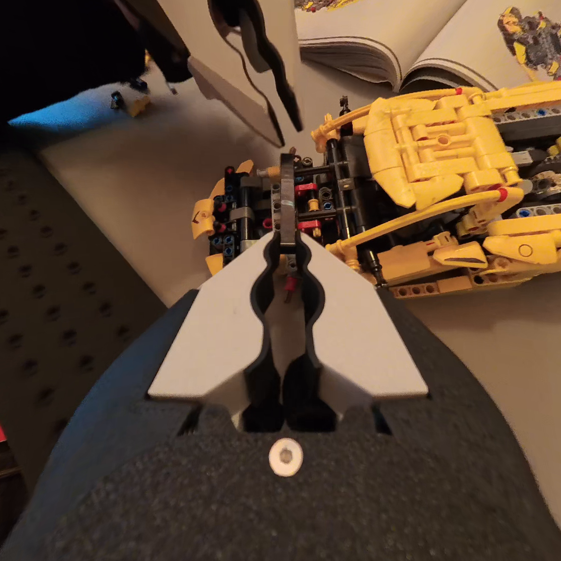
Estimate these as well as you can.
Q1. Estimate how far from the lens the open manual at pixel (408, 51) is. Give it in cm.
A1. About 21.4 cm.

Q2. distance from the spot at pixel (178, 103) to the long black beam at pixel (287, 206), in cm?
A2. About 20.4 cm.

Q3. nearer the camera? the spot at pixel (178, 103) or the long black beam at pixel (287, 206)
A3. The long black beam at pixel (287, 206).

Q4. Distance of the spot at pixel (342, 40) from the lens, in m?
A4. About 0.221 m.

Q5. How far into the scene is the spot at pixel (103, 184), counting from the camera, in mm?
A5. About 243 mm.

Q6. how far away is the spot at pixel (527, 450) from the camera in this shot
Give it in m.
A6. About 0.141 m.

